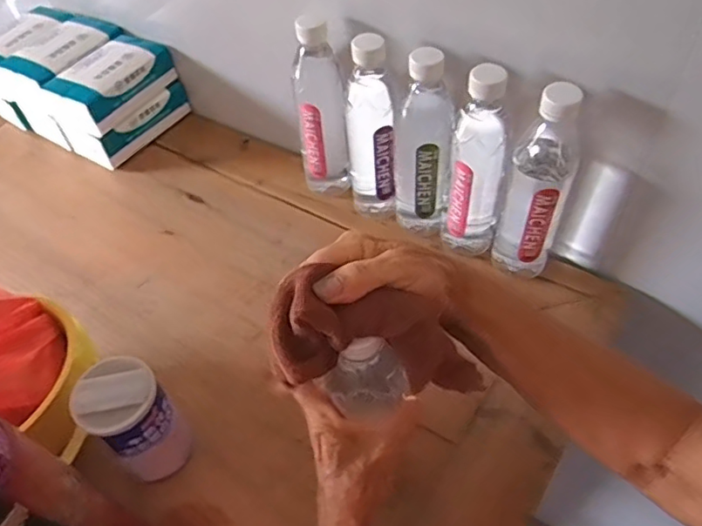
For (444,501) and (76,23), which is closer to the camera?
(444,501)

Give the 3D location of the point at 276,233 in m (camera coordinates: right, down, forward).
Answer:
(-0.093, -0.036, 0.702)

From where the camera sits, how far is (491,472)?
1.697ft

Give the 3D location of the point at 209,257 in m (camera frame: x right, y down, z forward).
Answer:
(-0.171, -0.007, 0.690)

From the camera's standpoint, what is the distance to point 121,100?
73.6 centimetres

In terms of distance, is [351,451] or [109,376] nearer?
[351,451]

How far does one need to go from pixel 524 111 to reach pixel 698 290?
0.882 ft

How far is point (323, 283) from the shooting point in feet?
1.092

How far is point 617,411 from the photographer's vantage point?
0.371 metres

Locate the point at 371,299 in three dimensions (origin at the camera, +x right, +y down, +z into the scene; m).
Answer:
(0.012, 0.022, 0.340)

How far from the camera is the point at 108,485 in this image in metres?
0.497

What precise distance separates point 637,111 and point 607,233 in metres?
0.151

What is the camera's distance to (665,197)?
0.538 meters

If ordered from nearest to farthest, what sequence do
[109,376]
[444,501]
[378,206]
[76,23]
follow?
[109,376]
[444,501]
[378,206]
[76,23]

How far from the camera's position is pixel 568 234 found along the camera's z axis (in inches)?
24.70

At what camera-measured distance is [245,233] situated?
70.5 cm

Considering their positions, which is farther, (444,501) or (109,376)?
(444,501)

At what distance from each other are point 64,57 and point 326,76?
0.398 metres

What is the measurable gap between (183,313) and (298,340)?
35.2 cm

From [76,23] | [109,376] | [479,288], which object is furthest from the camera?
[76,23]

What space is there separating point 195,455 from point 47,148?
54.6cm

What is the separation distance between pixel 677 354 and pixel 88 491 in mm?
607

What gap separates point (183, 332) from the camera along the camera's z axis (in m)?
0.631
